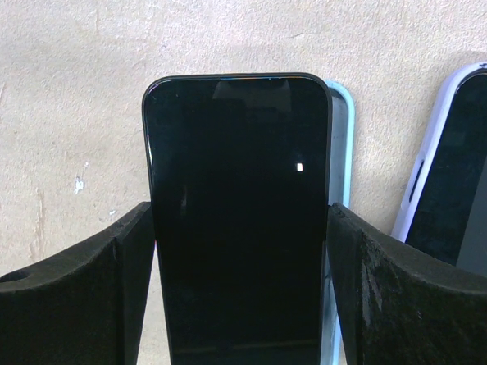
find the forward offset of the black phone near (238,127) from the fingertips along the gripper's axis 20mm.
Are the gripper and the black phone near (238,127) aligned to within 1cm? No.
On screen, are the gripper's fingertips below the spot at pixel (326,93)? Yes.
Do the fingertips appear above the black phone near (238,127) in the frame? No.
